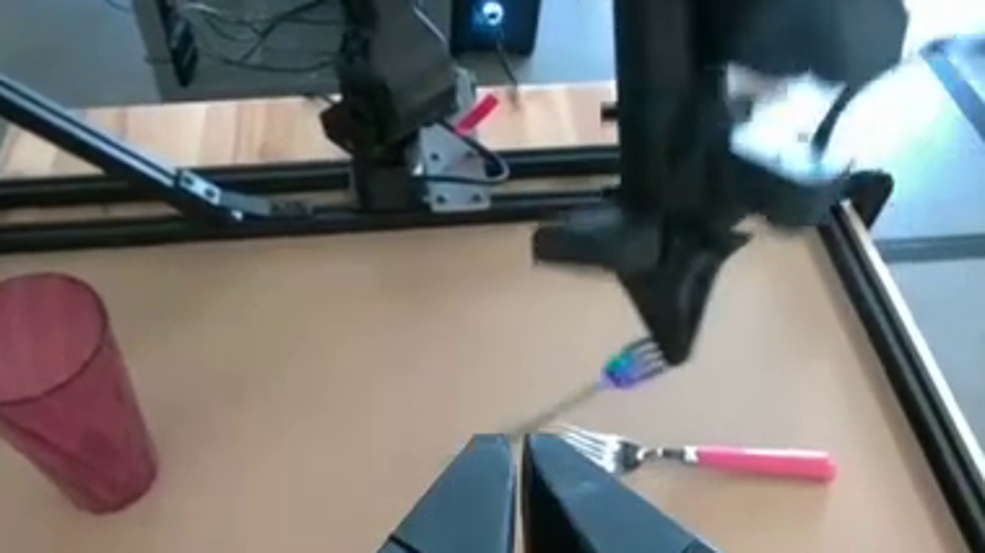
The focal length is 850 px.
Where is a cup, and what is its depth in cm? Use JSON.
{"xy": [29, 364], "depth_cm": 51.2}
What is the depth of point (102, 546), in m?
0.55
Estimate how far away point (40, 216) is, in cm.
73.2
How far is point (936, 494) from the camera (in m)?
0.57
